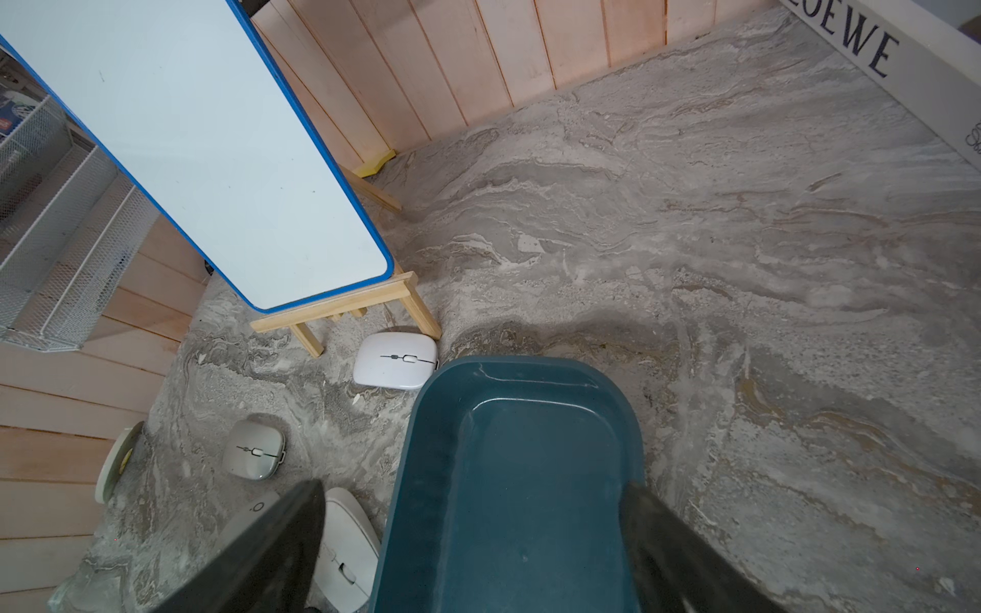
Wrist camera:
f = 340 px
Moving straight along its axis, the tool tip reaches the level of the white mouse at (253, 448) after 24 centimetres.
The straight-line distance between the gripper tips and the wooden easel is 24 centimetres.
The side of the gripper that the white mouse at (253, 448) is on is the left.
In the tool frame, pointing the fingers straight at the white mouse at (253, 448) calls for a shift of 27 centimetres to the left and 25 centimetres down.
